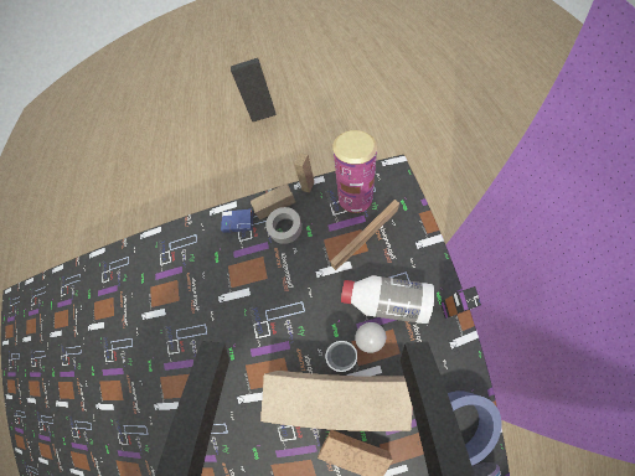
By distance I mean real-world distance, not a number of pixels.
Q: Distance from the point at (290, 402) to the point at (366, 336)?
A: around 0.12 m
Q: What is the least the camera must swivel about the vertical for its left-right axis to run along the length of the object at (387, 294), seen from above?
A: around 12°
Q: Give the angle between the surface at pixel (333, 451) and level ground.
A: around 0°
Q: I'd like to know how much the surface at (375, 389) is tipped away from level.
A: around 0°
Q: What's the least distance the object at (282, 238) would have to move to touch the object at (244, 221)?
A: around 0.03 m
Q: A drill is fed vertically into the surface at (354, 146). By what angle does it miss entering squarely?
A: around 0°
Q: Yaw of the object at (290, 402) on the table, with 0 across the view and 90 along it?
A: around 4°
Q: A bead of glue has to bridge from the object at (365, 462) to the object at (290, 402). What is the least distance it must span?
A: around 0.02 m
